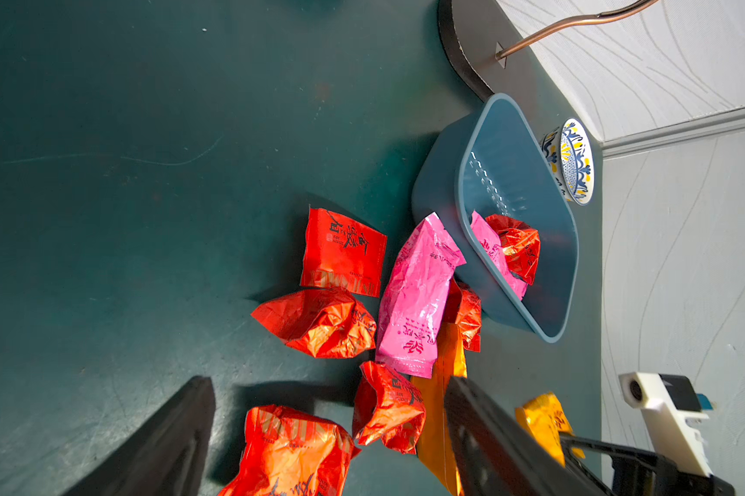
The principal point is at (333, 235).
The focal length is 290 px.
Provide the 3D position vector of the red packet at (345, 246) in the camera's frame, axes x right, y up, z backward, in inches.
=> (0.4, -0.4, -8.9)
